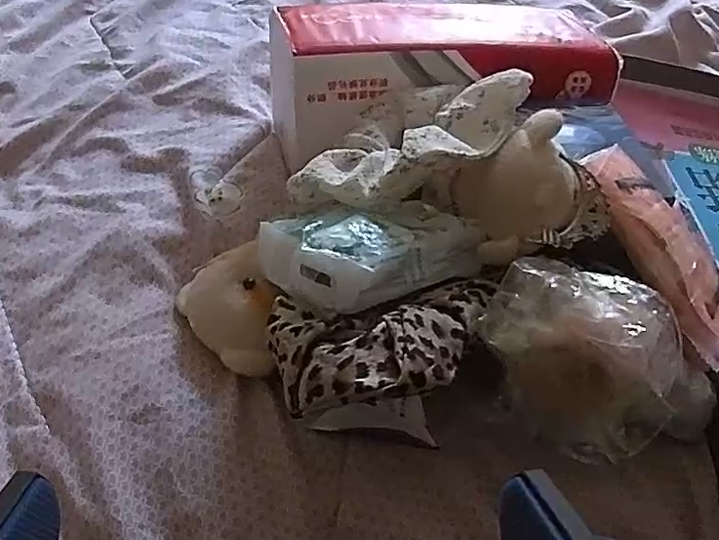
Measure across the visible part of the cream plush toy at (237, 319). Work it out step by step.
Actual span ≈ 5.4 cm
Edge pixels: (210, 261), (264, 376)
Span in the image = √((264 − 210)² + (376 − 261)²) = 127 px
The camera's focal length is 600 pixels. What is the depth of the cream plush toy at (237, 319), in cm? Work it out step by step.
Distance = focal length × actual span ÷ span in the image = 600 × 5.4 ÷ 127 = 25.5 cm
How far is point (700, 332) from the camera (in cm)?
18.4
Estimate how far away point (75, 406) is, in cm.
22.6
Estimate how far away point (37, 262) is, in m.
0.268
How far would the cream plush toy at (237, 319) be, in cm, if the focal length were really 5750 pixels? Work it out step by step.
Distance = focal length × actual span ÷ span in the image = 5750 × 5.4 ÷ 127 = 244.5 cm
